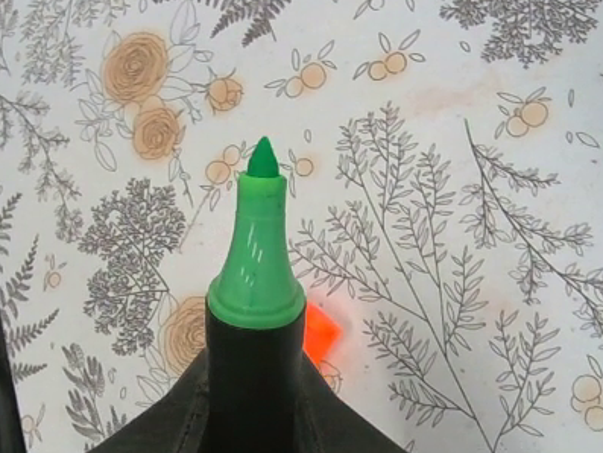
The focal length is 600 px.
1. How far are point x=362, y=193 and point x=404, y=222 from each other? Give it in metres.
0.022 m.
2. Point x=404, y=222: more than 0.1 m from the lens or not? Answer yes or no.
Yes.
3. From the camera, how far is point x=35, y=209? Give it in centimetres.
30.9 cm.
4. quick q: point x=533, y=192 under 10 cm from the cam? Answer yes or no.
No.
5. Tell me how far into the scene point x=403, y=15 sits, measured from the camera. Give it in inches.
10.6 in.
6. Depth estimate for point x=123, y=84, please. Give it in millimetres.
311 mm.
